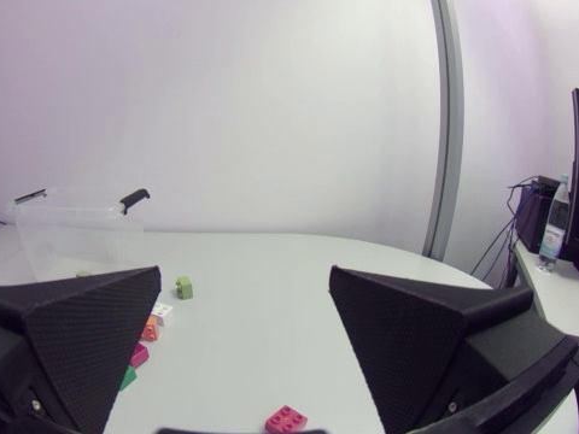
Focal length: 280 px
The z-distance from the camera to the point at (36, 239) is 34.9cm.
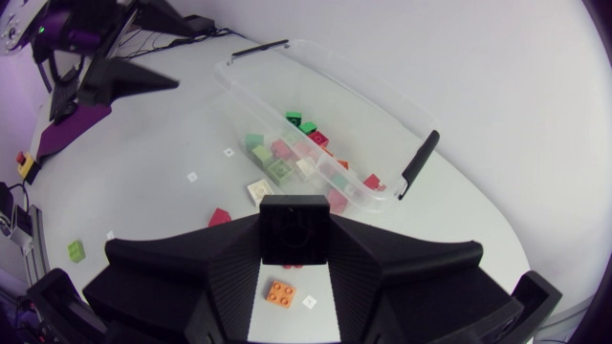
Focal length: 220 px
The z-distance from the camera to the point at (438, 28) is 32.5cm.
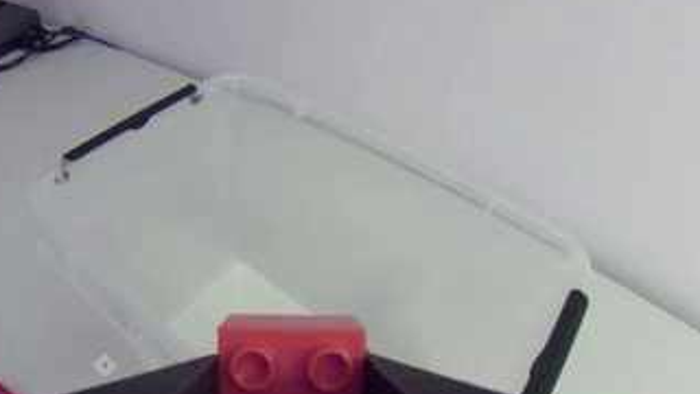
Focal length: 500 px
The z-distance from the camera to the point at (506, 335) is 30.6cm.
